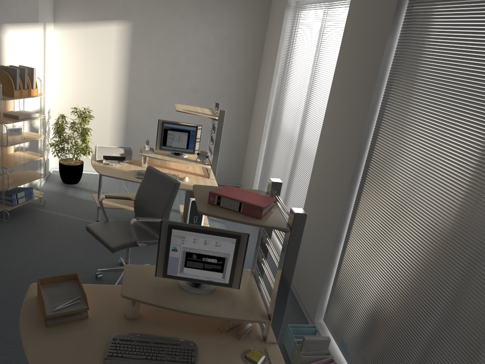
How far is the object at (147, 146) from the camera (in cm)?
504.3
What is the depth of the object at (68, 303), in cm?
237.8
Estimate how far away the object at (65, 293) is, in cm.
242.8
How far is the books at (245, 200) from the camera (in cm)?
239.9
